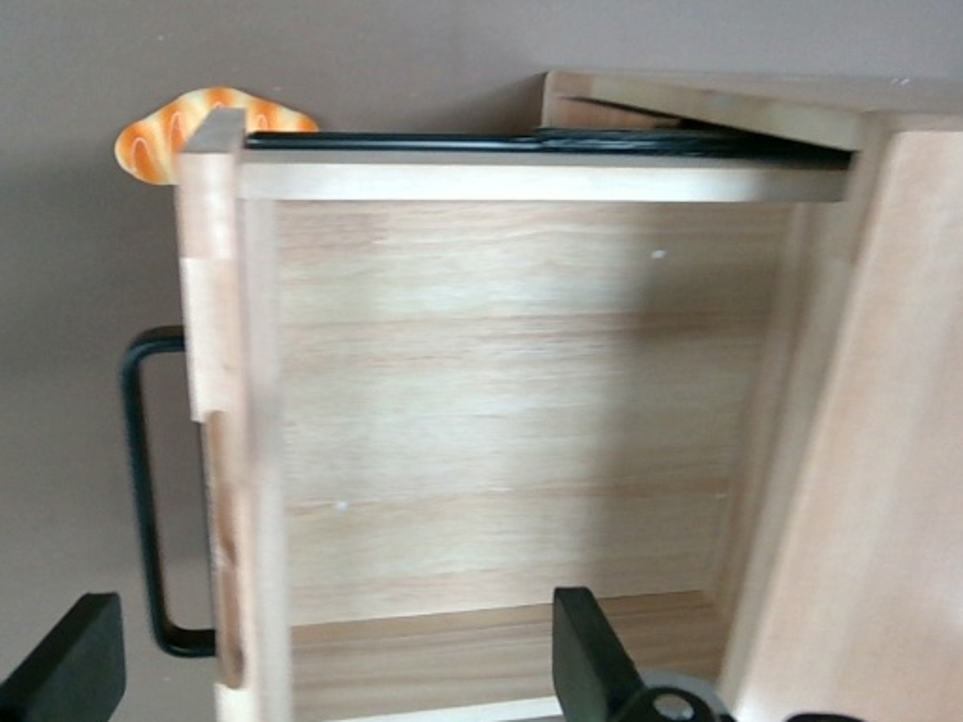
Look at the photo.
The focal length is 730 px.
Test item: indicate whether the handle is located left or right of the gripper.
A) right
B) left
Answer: B
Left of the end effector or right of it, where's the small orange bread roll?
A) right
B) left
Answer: B
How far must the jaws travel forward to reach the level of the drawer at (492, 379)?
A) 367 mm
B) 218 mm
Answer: B
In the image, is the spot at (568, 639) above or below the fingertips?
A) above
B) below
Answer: B
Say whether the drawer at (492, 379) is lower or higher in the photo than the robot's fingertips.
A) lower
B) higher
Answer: B
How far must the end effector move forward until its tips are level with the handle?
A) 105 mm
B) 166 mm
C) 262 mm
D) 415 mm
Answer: B
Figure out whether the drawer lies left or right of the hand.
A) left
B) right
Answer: B
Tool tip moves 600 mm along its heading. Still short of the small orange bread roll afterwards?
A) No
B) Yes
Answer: A
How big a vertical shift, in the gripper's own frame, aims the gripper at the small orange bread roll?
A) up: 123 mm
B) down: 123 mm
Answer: A
